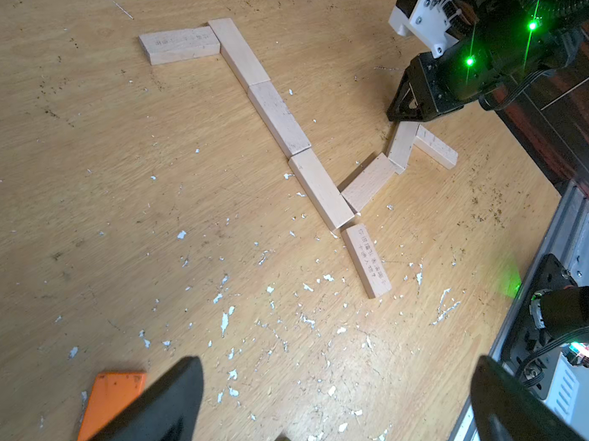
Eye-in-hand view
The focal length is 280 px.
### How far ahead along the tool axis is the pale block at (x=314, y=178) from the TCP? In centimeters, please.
23.5

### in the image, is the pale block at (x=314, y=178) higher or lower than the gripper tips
Higher.

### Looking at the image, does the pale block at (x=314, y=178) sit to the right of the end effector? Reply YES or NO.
NO.

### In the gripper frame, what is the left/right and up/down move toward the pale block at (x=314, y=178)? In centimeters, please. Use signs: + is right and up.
(-1.8, -2.5)

